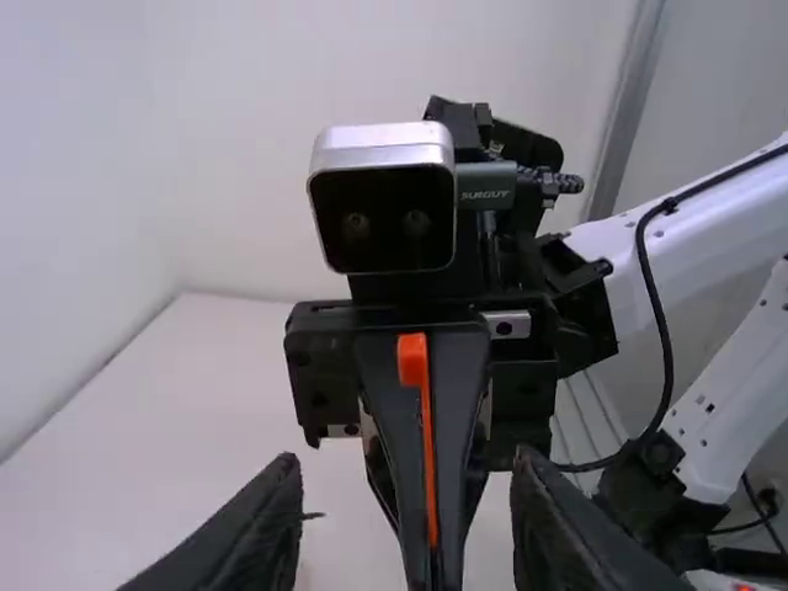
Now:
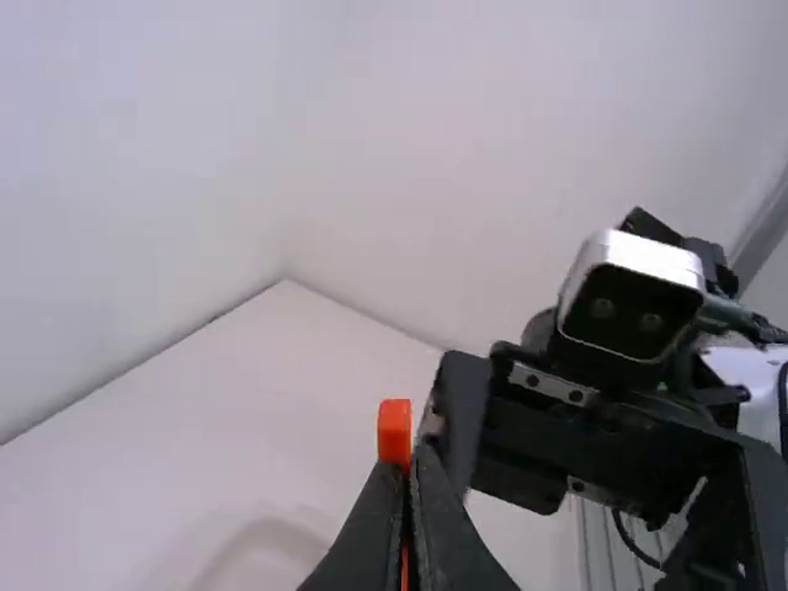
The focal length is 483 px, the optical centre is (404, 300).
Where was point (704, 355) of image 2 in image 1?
[566, 238]
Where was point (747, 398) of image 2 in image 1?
[610, 270]
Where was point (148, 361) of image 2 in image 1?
[39, 429]
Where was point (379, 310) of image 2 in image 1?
[291, 294]
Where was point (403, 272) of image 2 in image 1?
[300, 248]
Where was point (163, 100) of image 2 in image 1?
out of view
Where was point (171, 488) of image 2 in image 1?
[95, 556]
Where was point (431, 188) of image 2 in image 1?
[298, 153]
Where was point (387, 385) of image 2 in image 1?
hidden
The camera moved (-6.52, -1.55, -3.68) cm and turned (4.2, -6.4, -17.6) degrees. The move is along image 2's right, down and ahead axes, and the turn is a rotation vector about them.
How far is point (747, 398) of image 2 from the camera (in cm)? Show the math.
In image 1: (610, 270)
Lens distortion: small
Without the rotation = (610, 270) rotated by (-4.2, 6.4, 17.6) degrees = (671, 380)
Disparity in x = 671 − 747 = -76 px
Pixels from centre = 671 − 404 = 267 px
Depth = (focal length × move right − pixels from centre × move ahead) ÷ disparity = (483 × (-6.52) − 267 × (-3.68)) ÷ (-76) = (-3149.16 − (-982.56)) ÷ (-76) = -2166.6 ÷ (-76) = 28.5 cm
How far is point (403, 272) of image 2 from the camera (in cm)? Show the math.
In image 1: (300, 248)
Lens distortion: small
Without the rotation = (300, 248) rotated by (-4.2, 6.4, 17.6) degrees = (370, 263)
Disparity in x = 370 − 403 = -33 px
Pixels from centre = 370 − 404 = -34 px
Depth = (focal length × move right − pixels from centre × move ahead) ÷ disparity = (483 × (-6.52) − (-34) × (-3.68)) ÷ (-33) = (-3149.16 − 125.12) ÷ (-33) = -3274.28 ÷ (-33) = 99.2 cm
